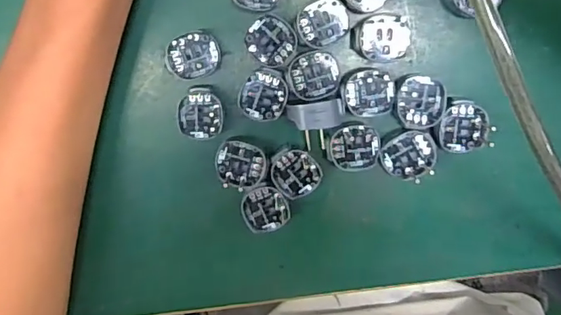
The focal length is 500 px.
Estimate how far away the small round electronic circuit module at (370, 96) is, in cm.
26.2
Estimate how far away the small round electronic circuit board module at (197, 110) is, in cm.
27.2
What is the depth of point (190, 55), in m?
0.26
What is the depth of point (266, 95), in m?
0.26
